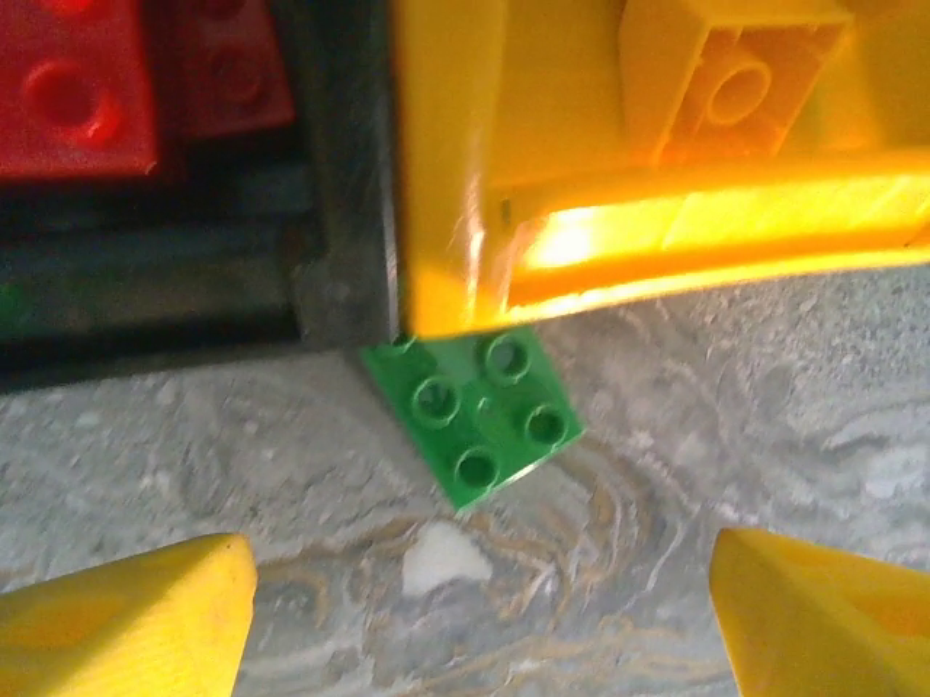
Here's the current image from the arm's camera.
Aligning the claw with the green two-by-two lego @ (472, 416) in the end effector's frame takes 0.1cm to the left and 1.1cm up.
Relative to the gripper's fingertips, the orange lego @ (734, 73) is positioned 4.9cm to the right, 7.3cm up and 5.4cm forward.
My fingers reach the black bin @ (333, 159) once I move 1.8cm to the left, 6.3cm up and 0.1cm forward.
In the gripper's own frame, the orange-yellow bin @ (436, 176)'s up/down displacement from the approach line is 6.1cm up.
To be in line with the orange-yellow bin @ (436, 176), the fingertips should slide 0.6cm to the left.
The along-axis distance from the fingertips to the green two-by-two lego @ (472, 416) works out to 2.7cm.
